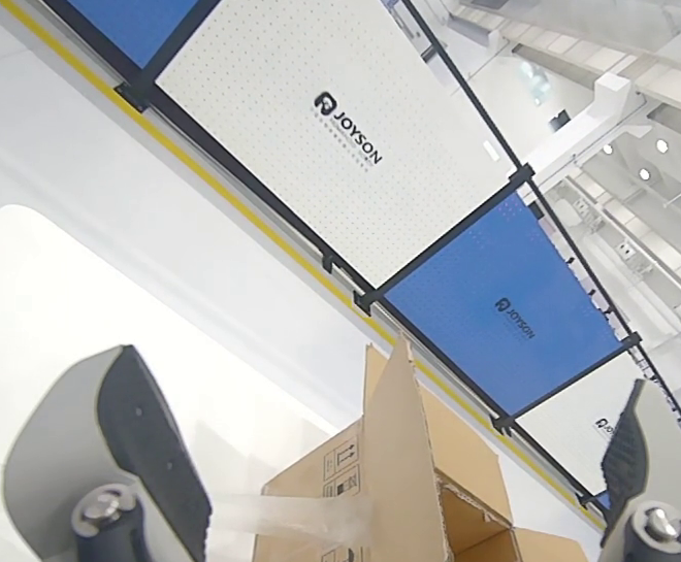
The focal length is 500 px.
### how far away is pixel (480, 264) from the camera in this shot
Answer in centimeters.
275.5

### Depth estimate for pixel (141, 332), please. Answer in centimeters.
58.7

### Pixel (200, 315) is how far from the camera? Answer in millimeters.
1741

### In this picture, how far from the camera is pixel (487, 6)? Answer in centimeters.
741.2

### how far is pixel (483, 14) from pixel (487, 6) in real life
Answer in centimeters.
37.2

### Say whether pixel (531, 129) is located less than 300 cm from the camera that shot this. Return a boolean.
False

